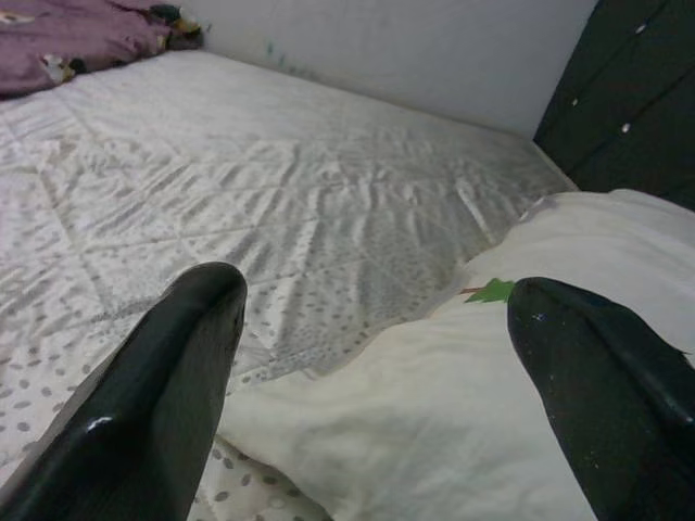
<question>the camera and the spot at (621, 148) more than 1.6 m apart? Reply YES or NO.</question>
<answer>NO.</answer>
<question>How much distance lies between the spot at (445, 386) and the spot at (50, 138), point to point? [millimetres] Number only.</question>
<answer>659</answer>
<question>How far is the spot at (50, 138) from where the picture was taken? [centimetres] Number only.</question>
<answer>62.8</answer>
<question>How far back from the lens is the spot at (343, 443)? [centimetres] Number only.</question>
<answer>24.2</answer>
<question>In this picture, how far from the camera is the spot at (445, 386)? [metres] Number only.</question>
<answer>0.245</answer>
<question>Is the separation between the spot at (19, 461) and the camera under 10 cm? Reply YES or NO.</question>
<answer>NO.</answer>
